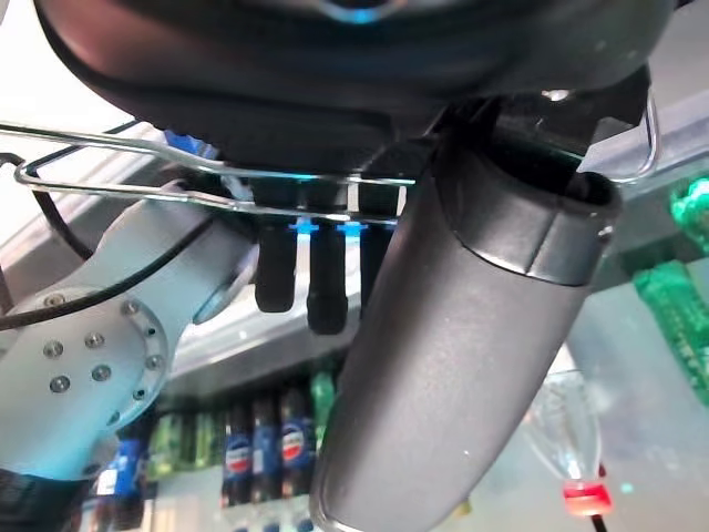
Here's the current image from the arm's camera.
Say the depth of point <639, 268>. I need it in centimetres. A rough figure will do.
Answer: around 47 centimetres
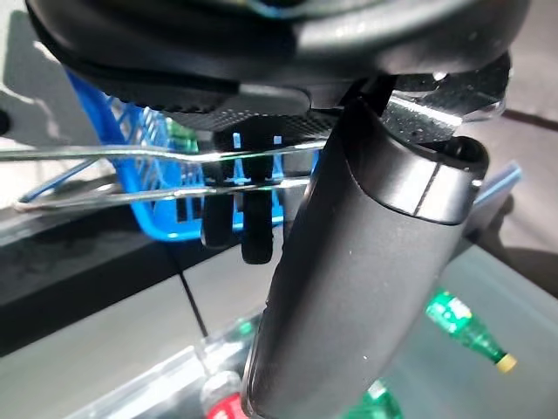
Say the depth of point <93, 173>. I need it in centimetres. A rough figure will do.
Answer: around 67 centimetres
